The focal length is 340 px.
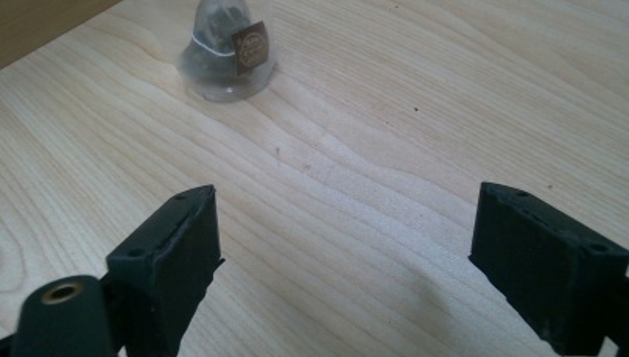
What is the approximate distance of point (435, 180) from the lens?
14.0cm

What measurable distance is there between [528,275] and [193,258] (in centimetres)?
7.4

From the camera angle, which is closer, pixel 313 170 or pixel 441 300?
pixel 441 300

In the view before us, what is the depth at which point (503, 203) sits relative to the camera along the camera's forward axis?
3.14 inches

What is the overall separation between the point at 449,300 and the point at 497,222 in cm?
4.7

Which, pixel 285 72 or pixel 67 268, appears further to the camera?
pixel 285 72

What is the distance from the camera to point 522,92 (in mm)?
161

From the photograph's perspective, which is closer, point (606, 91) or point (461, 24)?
point (606, 91)

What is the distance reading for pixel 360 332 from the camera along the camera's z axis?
11.3 centimetres

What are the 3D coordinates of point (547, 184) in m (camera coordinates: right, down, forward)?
(0.095, 0.003, 0.137)

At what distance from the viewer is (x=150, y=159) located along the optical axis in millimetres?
152

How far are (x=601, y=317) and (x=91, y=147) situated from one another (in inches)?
7.41

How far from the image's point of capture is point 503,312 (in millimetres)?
114

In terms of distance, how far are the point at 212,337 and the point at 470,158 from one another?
12.3 centimetres

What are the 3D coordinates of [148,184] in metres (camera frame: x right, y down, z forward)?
(-0.071, 0.003, 0.146)

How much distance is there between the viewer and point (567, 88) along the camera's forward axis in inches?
6.36

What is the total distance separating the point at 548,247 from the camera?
0.220ft

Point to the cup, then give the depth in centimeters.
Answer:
[224,55], 14.7 centimeters
